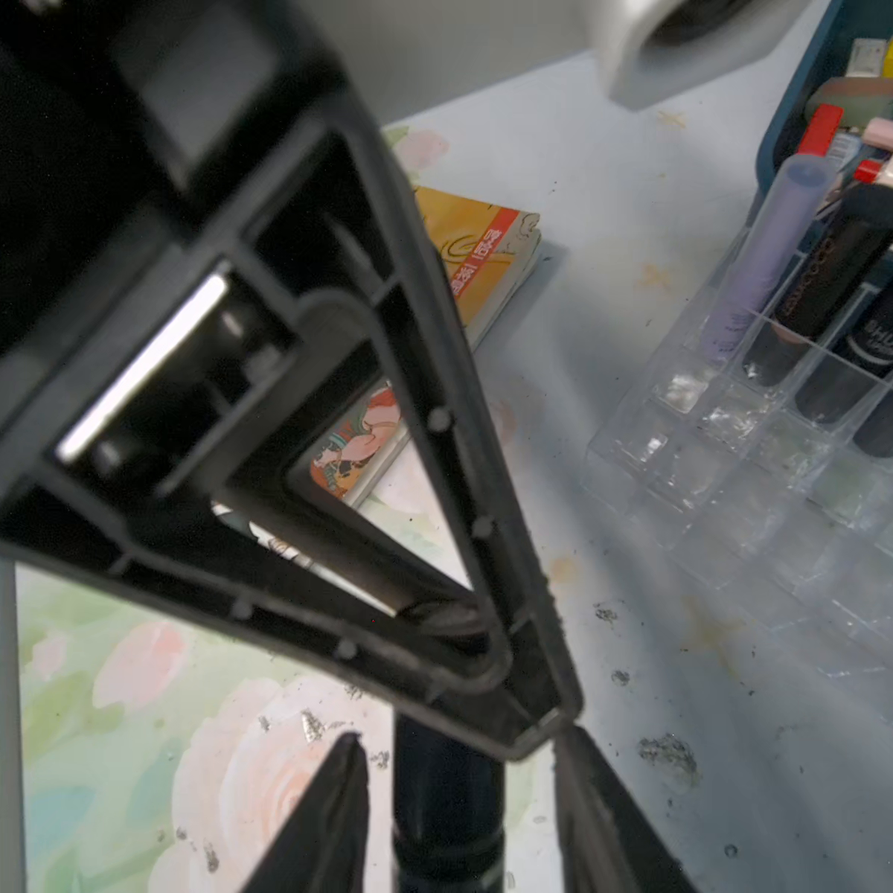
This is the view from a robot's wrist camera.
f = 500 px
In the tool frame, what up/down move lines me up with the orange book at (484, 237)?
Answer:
6.8 centimeters up.
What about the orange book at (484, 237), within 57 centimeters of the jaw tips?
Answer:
Yep.
